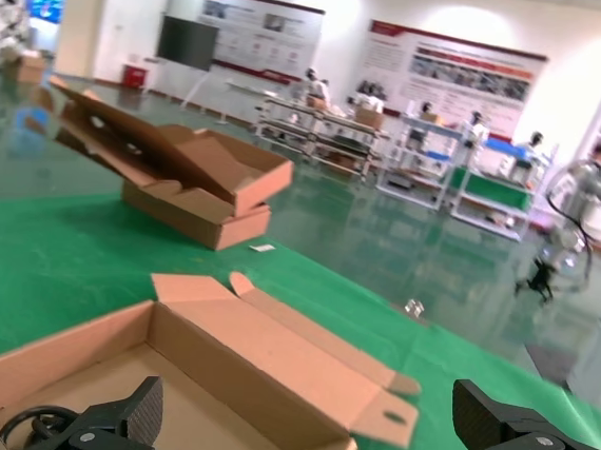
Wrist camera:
foreground pick, the surface at 8,111 vs the surface at 343,53: surface at 8,111
dist the surface at 343,53 to the surface at 569,31 (meters): 2.78
extra depth of the surface at 205,64 over the surface at 569,31 (meters): 1.63
the surface at 7,218 z-depth (meters): 0.61
range the surface at 343,360 to the surface at 205,64 (meters): 6.62
the surface at 343,360 compared to the surface at 469,111, nearer: surface at 343,360
